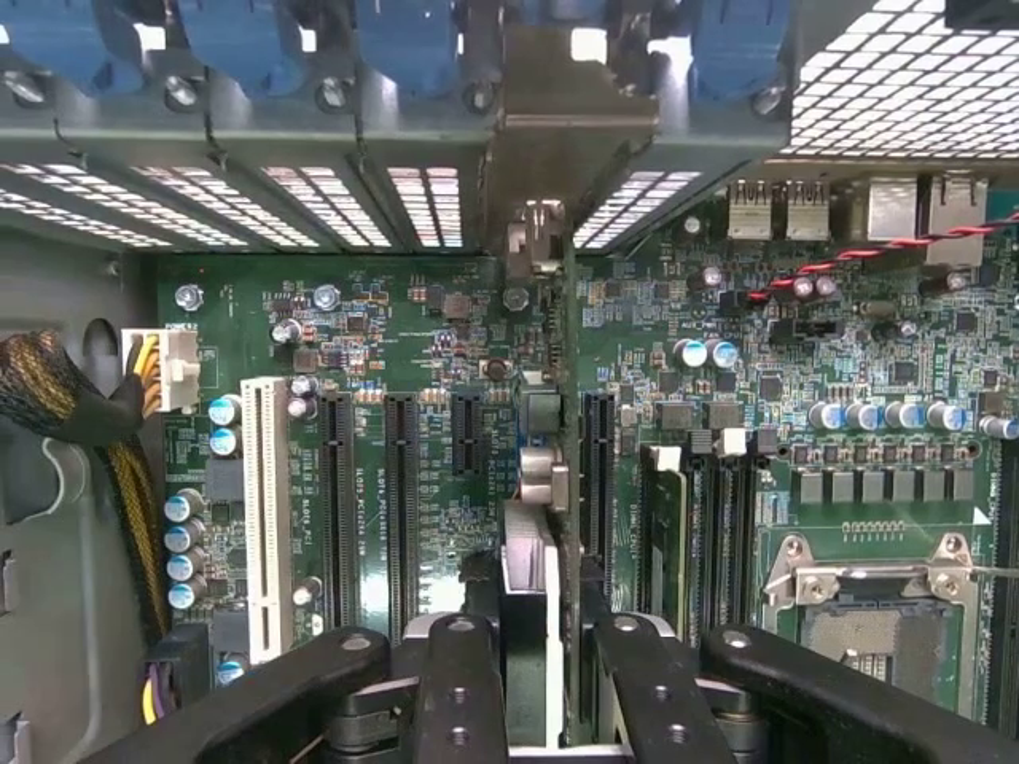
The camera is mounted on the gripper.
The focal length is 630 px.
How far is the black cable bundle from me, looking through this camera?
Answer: 5.0 inches
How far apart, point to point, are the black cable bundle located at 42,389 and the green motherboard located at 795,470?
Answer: 8.2 inches
